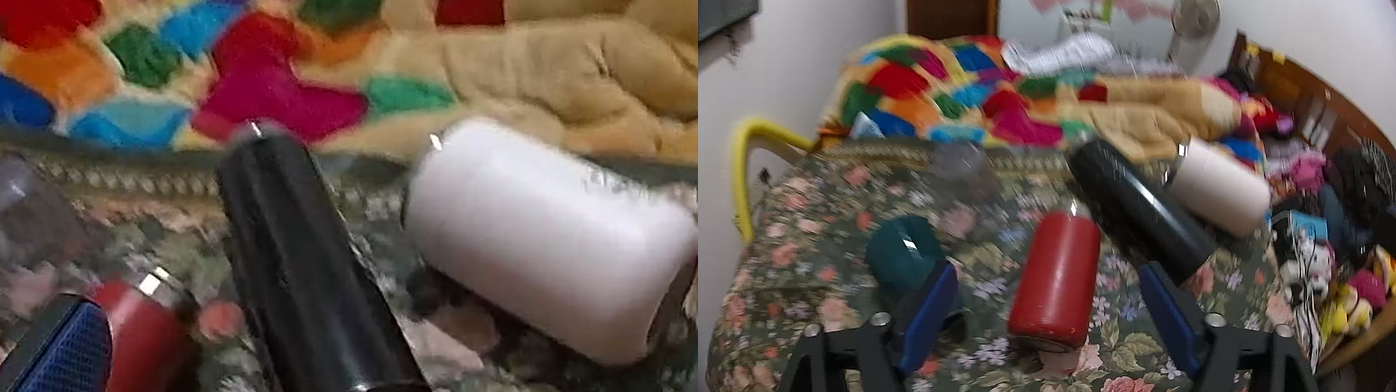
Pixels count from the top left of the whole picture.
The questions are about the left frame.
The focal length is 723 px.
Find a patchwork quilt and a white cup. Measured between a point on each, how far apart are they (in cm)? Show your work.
Patchwork quilt: pixel (384, 34), depth ≈ 77.4 cm
White cup: pixel (553, 237), depth ≈ 29.9 cm
Offset in the image plane ≈ 15.7 cm
Depth offset = 77.4 - 29.9 = 47.5 cm
Total distance = sqrt(offset in the image plane^2 + depth offset^2) = sqrt(15.7^2 + 47.5^2) = 50.0 cm
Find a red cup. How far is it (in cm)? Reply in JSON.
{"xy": [134, 365], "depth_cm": 28.8}
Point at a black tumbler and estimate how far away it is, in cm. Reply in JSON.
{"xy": [321, 284], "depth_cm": 30.4}
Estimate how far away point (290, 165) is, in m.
0.375
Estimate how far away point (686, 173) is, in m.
0.475
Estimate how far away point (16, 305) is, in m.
0.378
